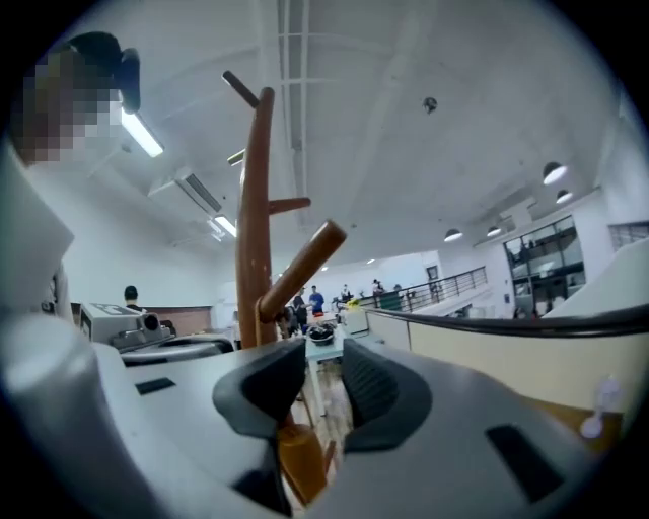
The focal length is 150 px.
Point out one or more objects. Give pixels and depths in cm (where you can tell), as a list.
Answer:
- peg (301, 269): 10.9 cm
- orange handle (301, 461)

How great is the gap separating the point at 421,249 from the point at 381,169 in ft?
10.021

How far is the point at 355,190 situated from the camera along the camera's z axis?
134.31 inches

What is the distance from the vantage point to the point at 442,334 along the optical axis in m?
0.735

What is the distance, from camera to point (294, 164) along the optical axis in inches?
88.90

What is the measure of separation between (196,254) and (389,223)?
589.9cm

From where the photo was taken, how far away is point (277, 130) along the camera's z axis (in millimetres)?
1578

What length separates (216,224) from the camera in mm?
2497

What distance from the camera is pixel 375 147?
2.278 meters

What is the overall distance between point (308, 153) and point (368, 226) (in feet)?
9.368

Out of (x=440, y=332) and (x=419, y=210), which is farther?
(x=419, y=210)

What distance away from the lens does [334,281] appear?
5725mm

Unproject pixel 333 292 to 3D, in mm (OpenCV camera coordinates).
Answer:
(287, 1190, 5697)

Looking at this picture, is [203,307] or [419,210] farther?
[419,210]

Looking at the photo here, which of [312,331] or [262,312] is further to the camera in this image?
[312,331]

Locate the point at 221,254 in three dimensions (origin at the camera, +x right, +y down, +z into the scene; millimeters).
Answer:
(-3410, -199, 4470)

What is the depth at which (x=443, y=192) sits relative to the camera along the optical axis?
345.3cm

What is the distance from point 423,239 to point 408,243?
2.112ft
